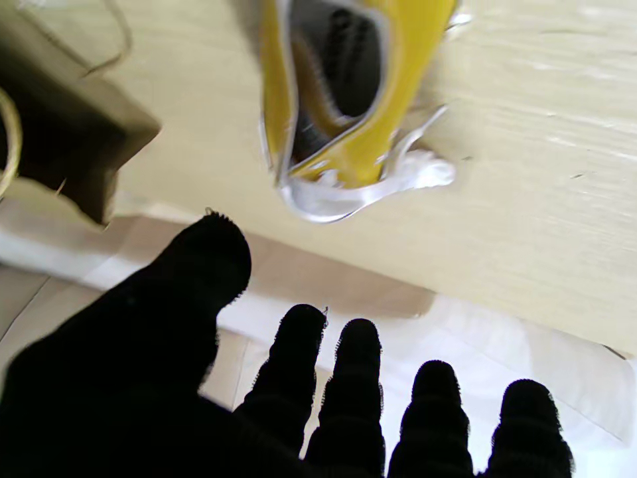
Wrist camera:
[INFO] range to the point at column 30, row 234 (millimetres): 535
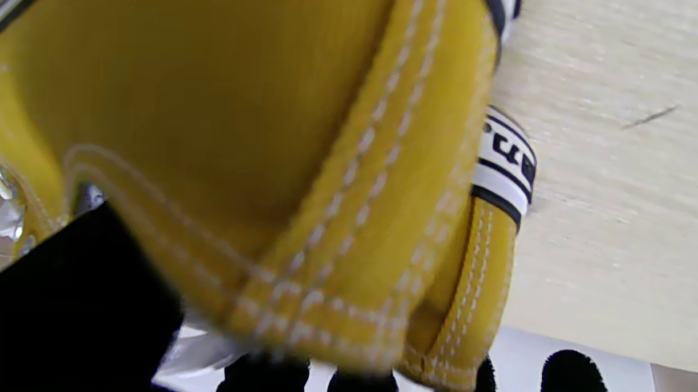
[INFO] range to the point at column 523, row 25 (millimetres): 92
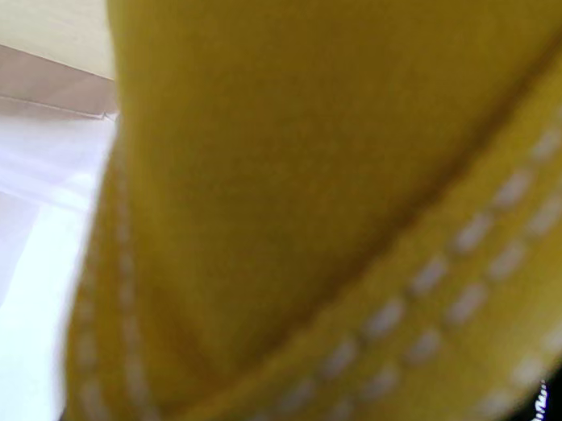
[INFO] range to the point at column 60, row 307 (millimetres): 486
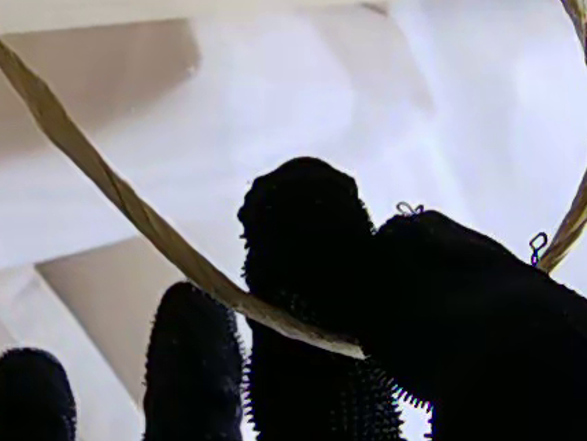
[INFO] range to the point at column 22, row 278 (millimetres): 418
